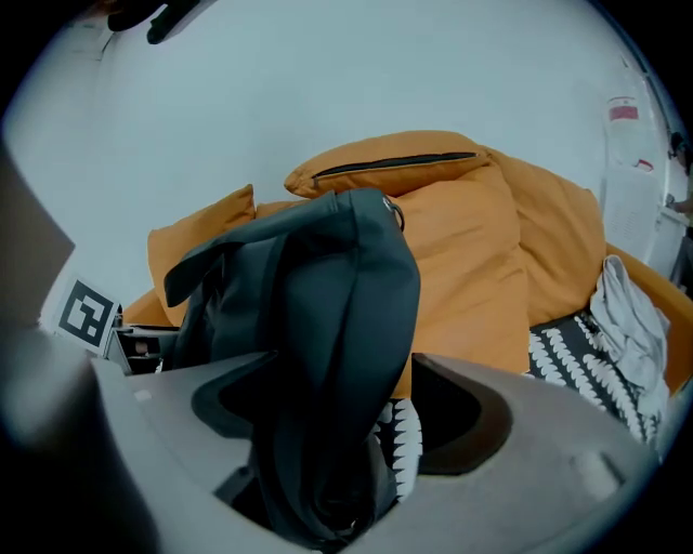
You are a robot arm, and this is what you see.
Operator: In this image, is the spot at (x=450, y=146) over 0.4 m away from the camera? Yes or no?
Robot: No.
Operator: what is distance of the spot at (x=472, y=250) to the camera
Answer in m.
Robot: 0.162 m.
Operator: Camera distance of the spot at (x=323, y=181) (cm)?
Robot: 23.3 cm.
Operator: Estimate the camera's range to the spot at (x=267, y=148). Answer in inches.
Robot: 13.9 in.
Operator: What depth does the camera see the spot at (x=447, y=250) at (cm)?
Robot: 17.1 cm.
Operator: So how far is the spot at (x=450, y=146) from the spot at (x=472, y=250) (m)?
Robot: 0.182 m.
